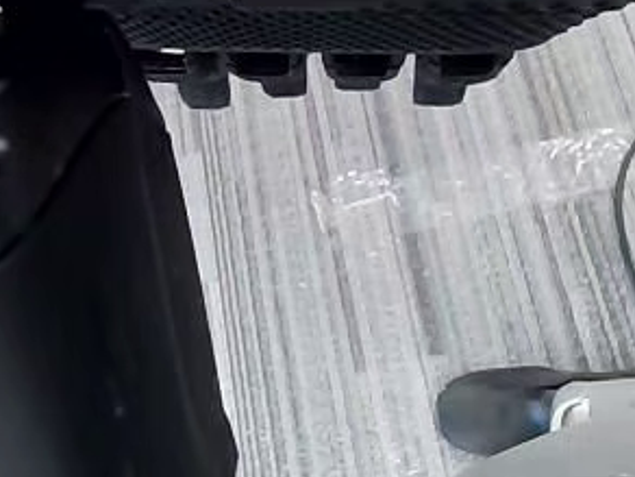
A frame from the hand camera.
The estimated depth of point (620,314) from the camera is 59.5 cm.
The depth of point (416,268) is 63.4 cm.
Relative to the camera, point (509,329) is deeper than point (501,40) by 52.2 cm.
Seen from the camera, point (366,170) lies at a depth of 66.3 cm.
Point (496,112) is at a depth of 64.7 cm.
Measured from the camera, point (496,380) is 58.5 cm away.
